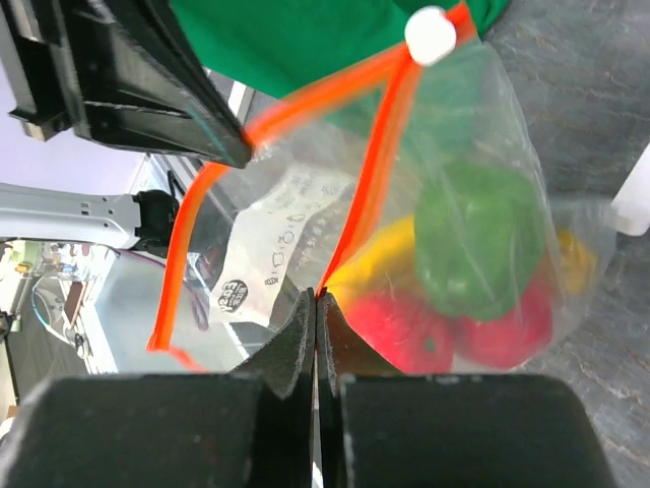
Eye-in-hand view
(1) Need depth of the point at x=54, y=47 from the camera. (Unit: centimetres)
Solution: 16.8 cm
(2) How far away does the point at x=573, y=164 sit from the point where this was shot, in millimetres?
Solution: 344 mm
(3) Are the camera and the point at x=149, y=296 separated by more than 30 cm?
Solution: yes
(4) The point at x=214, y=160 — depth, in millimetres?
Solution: 212 mm
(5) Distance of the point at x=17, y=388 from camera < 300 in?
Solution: yes
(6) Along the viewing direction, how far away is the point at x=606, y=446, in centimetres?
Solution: 31.5 cm
